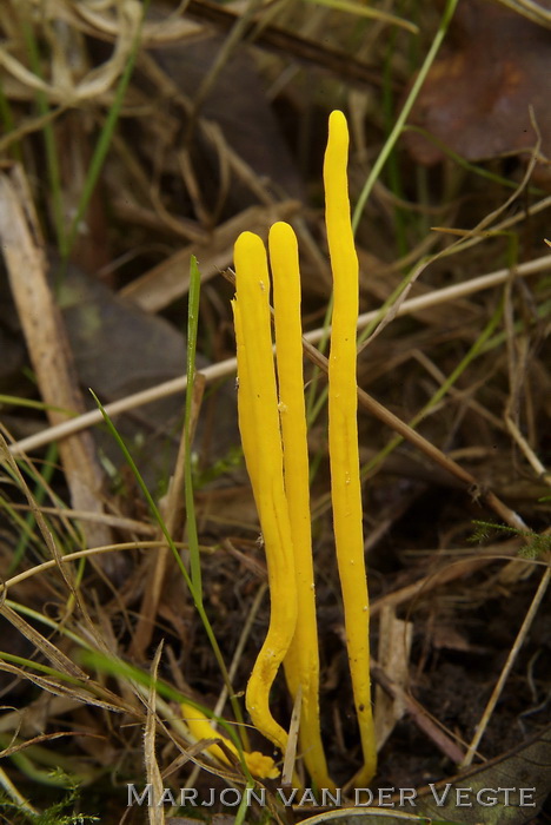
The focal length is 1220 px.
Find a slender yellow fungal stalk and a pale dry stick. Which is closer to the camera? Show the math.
Slender yellow fungal stalk: at (347, 431), depth ≈ 11.3 cm
Pale dry stick: at (424, 446), depth ≈ 13.7 cm
Comparison: 11.3 < 13.7
Closer: slender yellow fungal stalk
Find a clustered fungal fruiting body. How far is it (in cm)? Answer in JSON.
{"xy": [289, 466], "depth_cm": 11.4}
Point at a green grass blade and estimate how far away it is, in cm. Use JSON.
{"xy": [188, 424], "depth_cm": 11.6}
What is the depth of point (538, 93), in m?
0.167
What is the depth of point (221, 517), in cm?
16.3
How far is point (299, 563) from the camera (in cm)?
11.7
